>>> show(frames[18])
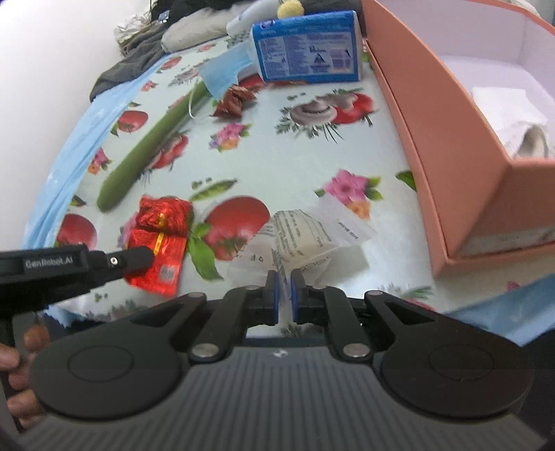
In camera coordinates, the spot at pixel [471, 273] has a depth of 14.9 centimeters.
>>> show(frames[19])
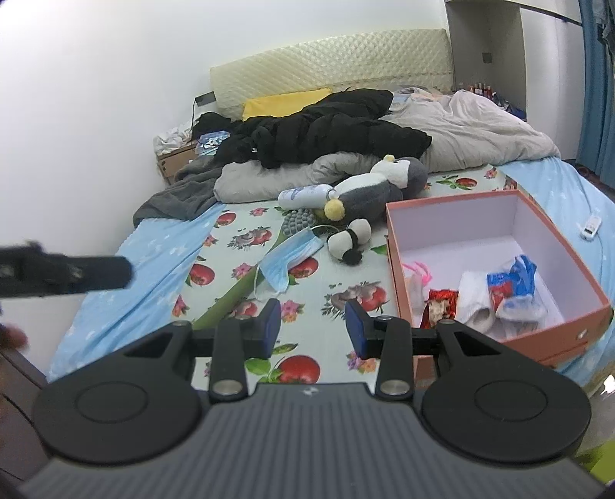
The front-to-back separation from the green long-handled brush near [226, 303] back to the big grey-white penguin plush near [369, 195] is 8.6 centimeters.
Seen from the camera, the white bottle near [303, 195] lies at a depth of 70.7 centimeters.
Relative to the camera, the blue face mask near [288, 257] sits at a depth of 62.0 centimeters.
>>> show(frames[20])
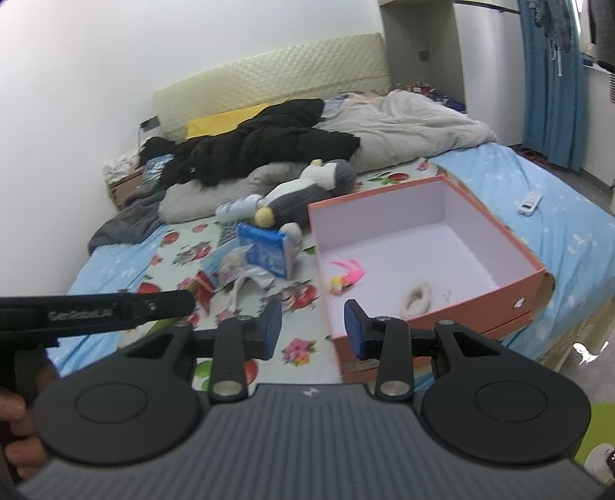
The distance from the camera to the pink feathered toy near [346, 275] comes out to 55.1 centimeters.
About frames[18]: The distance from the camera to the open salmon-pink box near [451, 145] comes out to 11.3 centimeters.
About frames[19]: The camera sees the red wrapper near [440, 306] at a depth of 41.2 centimeters.
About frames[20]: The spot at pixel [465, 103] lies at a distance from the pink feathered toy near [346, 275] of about 190.5 centimeters.
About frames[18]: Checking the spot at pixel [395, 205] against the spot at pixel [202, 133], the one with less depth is the spot at pixel [395, 205].
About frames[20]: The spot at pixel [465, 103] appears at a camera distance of 172.2 centimeters.
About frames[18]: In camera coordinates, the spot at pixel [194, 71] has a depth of 48.0 centimeters.
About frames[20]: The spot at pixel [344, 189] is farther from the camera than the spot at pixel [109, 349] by 26.9 centimeters.
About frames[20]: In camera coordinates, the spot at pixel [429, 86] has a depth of 197.6 centimeters.
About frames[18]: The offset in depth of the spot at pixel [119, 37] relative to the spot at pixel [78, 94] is 20.7 centimeters.
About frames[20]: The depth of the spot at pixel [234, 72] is 179.3 centimeters.
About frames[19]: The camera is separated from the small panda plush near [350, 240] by 59.8 centimeters.
